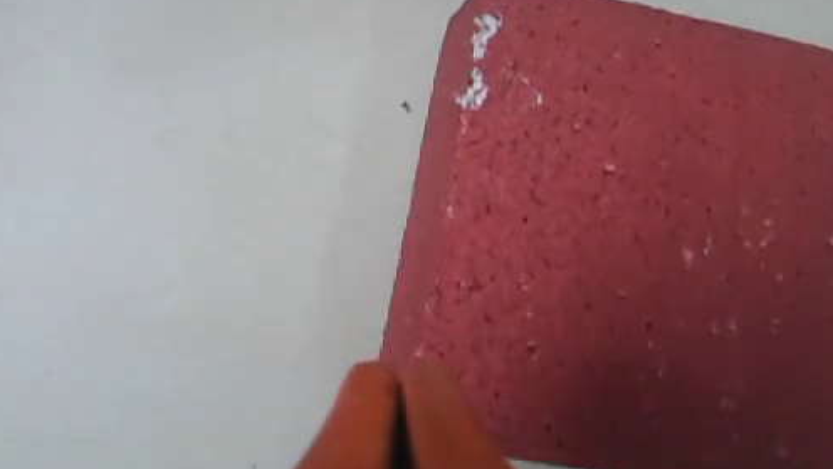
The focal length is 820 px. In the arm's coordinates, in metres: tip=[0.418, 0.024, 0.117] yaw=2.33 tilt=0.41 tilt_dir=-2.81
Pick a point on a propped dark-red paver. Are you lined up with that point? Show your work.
Propped dark-red paver: pixel (664, 271)
Spot straight below the gripper: (319, 318)
Gap right in the image: about 0.082 m
Gap up in the image: about 0.018 m
Image right, in the arm's axes = (cos(yaw), sin(yaw)) = (cos(2.33), sin(2.33)) = (-0.688, 0.725)
Image up, in the arm's axes = (-sin(yaw), cos(yaw)) = (-0.725, -0.688)
Move = gap right * image right + gap up * image up = 0.082 * (-0.688, 0.725) + 0.018 * (-0.725, -0.688) = (-0.069, 0.047) m
Goal = tip + move = (0.418, 0.024) + (-0.069, 0.047) = (0.349, 0.071) m
Distance to move = sqrt((-0.069)^2 + 0.047^2) = 0.083 m
Lined up (within 0.02 m)? 0.083 >= 0.02, so no
